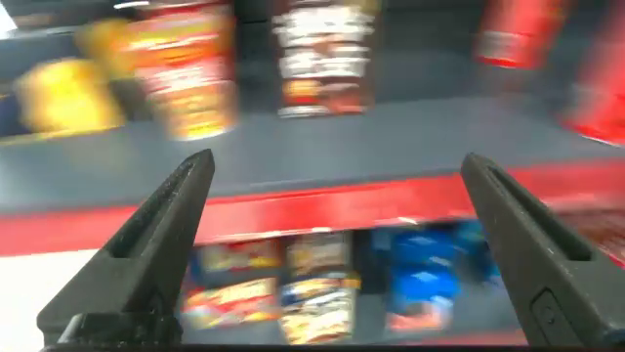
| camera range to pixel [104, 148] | 13.0 inches. |
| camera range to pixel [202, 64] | 11.5 inches. |
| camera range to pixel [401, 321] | 21.9 inches. |
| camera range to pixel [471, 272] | 26.9 inches. |
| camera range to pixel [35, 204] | 11.2 inches. |
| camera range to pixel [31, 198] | 11.4 inches. |
